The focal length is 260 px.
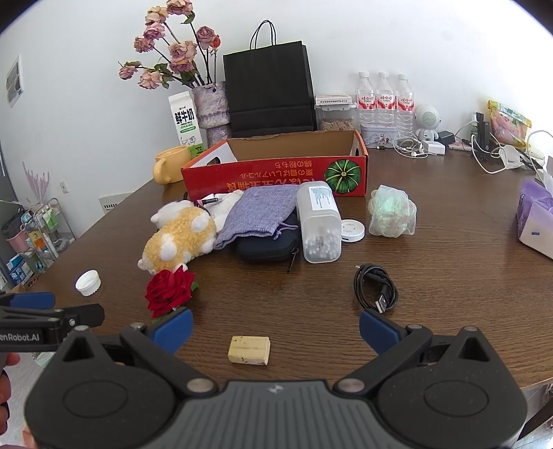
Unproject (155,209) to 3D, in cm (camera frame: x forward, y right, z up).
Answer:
(48.1, -24.8, 8.1)

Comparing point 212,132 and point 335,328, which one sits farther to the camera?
point 212,132

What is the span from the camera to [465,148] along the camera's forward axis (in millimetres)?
605

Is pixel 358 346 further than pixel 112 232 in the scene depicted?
No

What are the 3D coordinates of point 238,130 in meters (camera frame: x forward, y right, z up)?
(0.736, -0.121, 0.372)

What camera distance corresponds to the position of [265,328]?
8.71 inches

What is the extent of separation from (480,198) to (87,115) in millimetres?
1556

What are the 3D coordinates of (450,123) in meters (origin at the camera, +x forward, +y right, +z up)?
(0.631, 0.572, 0.417)

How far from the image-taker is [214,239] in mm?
307

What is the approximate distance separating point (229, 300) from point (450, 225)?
312mm

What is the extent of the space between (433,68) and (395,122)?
0.831 ft

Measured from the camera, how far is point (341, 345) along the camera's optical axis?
19.5cm

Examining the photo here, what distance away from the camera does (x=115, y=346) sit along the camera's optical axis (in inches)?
2.89

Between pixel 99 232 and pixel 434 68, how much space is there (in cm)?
102.6

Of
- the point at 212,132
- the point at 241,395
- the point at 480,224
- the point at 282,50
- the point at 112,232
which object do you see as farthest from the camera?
the point at 212,132

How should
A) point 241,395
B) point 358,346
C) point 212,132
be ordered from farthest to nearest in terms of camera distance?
point 212,132
point 358,346
point 241,395

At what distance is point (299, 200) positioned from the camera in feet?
0.941

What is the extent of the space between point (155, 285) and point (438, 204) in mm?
419

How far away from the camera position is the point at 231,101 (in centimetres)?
68.3

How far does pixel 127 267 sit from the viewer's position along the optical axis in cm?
32.9

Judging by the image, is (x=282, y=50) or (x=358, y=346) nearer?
(x=358, y=346)

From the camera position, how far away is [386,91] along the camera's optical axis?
2.008ft

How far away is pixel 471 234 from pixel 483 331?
17.0 centimetres
